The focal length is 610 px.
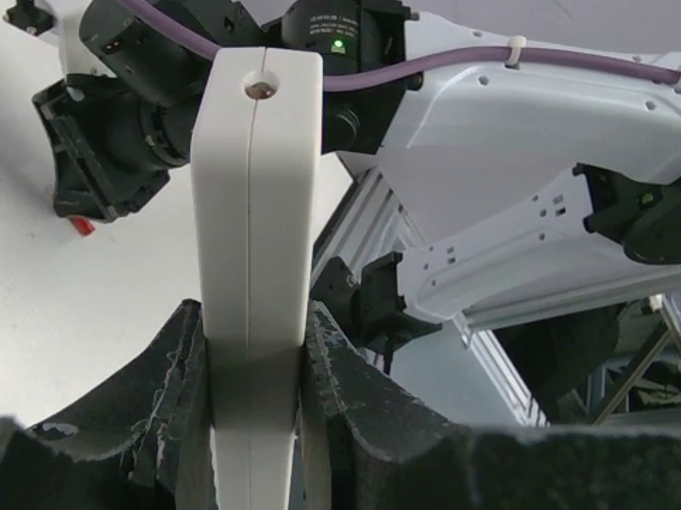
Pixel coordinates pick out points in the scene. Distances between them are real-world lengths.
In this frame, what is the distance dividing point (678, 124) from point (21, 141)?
0.45m

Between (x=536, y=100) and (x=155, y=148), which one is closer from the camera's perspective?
(x=536, y=100)

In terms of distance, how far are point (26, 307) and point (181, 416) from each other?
15.74 inches

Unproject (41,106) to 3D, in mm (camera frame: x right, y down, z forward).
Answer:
(-194, -96, 373)

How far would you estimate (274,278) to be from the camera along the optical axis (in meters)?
0.10

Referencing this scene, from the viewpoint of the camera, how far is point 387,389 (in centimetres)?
9.3

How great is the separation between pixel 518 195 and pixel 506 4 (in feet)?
0.84

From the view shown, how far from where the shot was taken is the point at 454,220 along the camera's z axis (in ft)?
3.02

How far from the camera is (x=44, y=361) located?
0.43 metres

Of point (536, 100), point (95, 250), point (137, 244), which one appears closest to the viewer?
point (536, 100)

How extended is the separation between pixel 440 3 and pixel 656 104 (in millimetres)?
451

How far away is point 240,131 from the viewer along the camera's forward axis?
0.295ft

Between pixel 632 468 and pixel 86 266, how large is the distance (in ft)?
1.62

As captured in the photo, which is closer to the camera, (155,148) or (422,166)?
(155,148)

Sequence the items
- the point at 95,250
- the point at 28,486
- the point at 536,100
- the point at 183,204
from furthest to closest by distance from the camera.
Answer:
the point at 183,204
the point at 95,250
the point at 536,100
the point at 28,486

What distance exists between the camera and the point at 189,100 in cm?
34.4

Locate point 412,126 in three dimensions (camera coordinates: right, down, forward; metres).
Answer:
(0.038, -0.070, 0.338)

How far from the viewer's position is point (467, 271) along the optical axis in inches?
20.66

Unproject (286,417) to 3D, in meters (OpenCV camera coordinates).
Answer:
(-0.012, 0.034, 0.129)

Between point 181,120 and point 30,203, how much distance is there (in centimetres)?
18.1

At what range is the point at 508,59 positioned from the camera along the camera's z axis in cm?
33.5

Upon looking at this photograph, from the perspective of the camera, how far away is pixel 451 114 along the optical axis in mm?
335

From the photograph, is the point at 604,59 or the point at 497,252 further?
the point at 497,252
